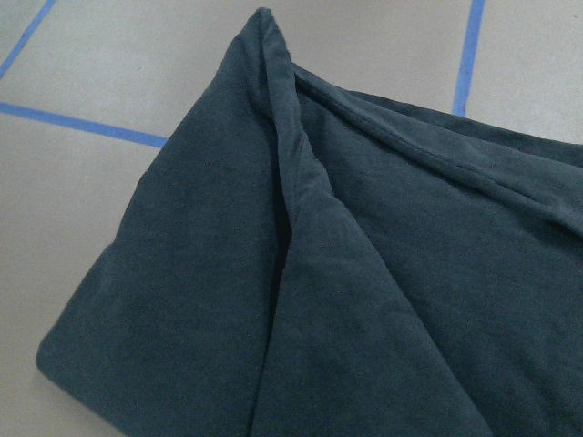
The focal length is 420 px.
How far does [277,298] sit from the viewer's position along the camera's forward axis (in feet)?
0.77

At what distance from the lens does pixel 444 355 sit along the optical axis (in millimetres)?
237

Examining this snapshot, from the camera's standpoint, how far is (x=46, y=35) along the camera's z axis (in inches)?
15.27

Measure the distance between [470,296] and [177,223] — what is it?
0.586 ft

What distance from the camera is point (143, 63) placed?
36.0 cm

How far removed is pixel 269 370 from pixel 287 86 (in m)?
0.18

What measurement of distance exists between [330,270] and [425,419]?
0.273 ft

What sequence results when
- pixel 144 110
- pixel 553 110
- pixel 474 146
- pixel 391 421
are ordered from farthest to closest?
pixel 144 110
pixel 553 110
pixel 474 146
pixel 391 421

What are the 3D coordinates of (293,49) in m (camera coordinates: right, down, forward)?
(0.001, -0.139, 0.348)

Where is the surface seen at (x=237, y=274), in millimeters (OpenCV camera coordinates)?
(-31, 33, 239)

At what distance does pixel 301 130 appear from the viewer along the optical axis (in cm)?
27.6

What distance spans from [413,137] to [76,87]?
28.0 cm

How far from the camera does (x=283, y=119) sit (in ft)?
0.89

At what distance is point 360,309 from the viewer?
0.721 feet

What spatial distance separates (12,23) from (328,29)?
0.30 metres

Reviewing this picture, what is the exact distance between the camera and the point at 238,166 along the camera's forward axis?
0.863ft

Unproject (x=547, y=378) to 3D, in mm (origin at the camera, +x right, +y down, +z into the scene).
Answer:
(137, 87, 226)

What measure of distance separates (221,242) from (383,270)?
0.309ft

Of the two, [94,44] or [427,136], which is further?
[94,44]

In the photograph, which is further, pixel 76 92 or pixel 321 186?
pixel 76 92

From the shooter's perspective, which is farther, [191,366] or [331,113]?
[331,113]

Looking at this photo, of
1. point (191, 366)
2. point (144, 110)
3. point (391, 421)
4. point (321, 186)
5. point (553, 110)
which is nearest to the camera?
point (391, 421)

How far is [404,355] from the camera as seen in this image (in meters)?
0.21
